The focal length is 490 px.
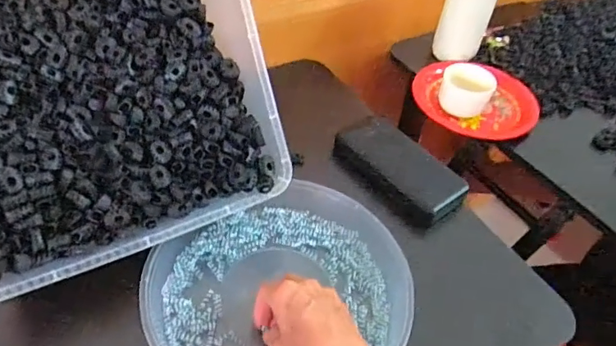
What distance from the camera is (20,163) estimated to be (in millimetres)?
408

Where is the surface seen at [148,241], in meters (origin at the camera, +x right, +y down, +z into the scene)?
(-0.138, 0.059, 0.425)

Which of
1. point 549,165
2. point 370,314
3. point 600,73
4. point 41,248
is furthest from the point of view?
point 600,73

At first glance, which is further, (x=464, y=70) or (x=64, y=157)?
(x=464, y=70)

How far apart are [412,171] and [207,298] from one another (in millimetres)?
267

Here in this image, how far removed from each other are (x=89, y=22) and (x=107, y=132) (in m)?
0.115

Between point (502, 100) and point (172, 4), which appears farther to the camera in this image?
point (502, 100)

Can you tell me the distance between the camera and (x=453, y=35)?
745 mm

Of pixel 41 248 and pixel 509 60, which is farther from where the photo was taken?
pixel 509 60

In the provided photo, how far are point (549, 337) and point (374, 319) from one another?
16.2 cm

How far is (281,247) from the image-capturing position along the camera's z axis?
1.653ft

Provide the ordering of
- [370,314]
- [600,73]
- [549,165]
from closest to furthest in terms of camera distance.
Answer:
[370,314]
[549,165]
[600,73]

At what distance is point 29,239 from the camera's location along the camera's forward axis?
39.5 centimetres

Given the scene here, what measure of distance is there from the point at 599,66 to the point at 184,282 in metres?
0.676

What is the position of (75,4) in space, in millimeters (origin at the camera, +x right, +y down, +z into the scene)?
(-227, -164, 470)

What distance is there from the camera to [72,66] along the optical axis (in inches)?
17.86

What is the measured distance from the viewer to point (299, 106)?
0.734 m

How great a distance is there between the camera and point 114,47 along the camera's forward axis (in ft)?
1.524

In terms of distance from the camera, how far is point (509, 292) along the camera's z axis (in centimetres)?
50.6

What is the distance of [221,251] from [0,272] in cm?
19.1

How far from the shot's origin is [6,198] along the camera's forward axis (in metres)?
0.392

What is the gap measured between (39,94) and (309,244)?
0.292m

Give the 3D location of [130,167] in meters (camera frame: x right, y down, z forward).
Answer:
(-0.160, -0.005, 0.441)
